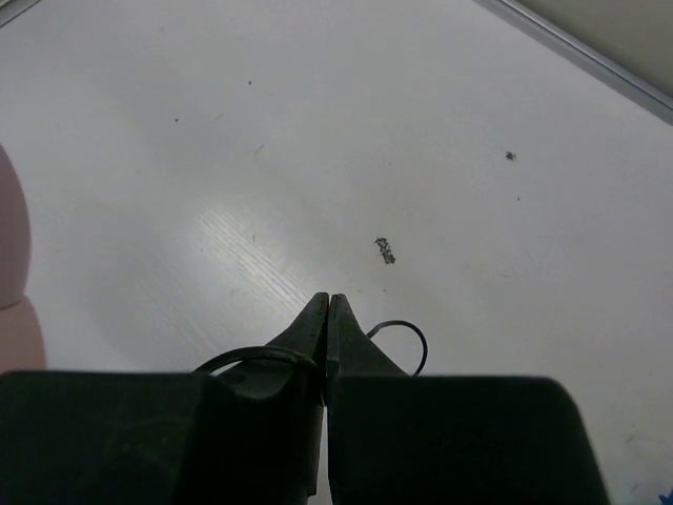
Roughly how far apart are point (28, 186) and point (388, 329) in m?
0.41

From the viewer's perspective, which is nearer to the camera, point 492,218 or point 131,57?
point 492,218

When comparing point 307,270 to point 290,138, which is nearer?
point 307,270

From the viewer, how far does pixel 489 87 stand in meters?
0.46

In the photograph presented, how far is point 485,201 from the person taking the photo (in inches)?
16.31

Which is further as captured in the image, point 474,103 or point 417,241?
point 474,103

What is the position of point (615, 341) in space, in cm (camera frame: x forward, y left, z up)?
(36.8, -24.3, -8.3)

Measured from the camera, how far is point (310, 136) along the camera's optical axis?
44.4 cm

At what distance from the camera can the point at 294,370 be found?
79 mm

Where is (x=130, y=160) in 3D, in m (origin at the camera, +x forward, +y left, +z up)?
(0.442, 0.232, 0.096)

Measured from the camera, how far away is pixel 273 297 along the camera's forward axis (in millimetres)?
391

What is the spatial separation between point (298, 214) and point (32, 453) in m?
0.39

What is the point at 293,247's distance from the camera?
406 mm

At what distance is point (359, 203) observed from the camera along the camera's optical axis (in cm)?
41.8

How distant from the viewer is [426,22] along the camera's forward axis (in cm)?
48.9

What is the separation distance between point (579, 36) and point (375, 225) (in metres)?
0.34

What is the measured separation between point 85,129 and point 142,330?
24.3 cm

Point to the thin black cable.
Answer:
(425,348)
